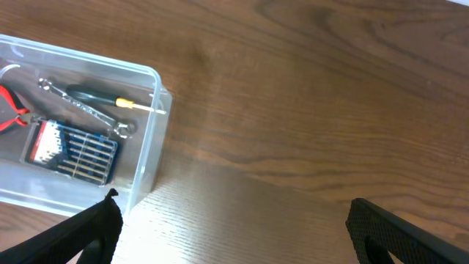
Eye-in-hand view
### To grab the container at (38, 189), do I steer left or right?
left

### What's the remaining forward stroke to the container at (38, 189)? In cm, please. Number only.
22.1

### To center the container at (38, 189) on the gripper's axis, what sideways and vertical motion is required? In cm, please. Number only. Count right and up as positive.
[-30.3, -16.4]

